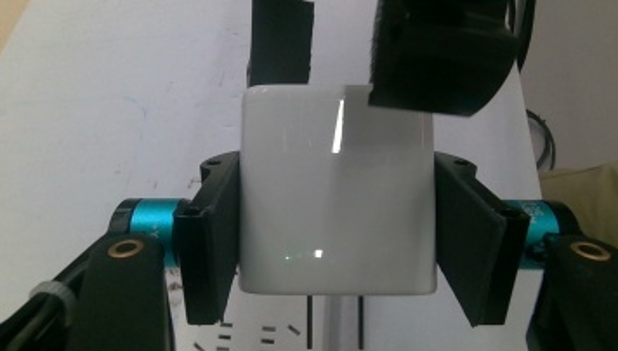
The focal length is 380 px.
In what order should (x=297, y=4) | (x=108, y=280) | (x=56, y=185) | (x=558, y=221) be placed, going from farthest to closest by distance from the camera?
(x=56, y=185) > (x=297, y=4) > (x=558, y=221) > (x=108, y=280)

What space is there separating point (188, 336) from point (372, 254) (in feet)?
0.559

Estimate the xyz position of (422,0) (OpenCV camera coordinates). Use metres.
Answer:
(0.022, -0.034, 0.074)

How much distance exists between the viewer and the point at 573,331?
5.9 centimetres

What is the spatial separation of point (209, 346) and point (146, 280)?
173 millimetres

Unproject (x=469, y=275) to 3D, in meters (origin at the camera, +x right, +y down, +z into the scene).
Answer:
(0.034, 0.021, 0.080)

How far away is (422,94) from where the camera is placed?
0.265ft

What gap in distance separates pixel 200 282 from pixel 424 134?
0.202ft

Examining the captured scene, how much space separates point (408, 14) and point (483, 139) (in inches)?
8.92

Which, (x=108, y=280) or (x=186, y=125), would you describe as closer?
(x=108, y=280)

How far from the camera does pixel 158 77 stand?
0.355 metres

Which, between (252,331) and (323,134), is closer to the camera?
(323,134)

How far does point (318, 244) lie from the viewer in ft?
0.290

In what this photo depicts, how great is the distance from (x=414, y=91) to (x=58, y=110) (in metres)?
0.385

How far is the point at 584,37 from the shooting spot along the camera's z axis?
40.48 inches

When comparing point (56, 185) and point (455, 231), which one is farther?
point (56, 185)

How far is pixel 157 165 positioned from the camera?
0.308m

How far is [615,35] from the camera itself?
101.4 centimetres

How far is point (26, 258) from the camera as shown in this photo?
28.8 centimetres

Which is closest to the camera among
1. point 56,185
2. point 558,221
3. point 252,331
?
point 558,221

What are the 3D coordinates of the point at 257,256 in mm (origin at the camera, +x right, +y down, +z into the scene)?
(-12, 19, 89)

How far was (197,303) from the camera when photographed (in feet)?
0.249
